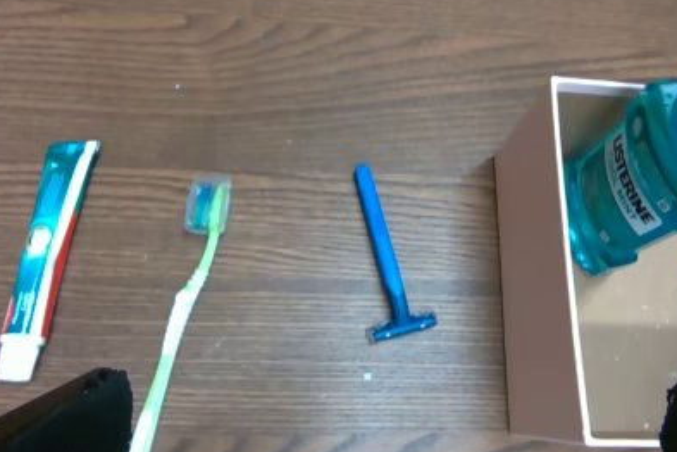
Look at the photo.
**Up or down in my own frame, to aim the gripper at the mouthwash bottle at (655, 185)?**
For pointing at the mouthwash bottle at (655, 185), the required vertical shift in the end effector's frame is down.

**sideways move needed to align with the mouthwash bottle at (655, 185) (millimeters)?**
Roughly 124 mm to the right for the mouthwash bottle at (655, 185).

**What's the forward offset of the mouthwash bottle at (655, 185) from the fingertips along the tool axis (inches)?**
6.8 in along the approach axis.

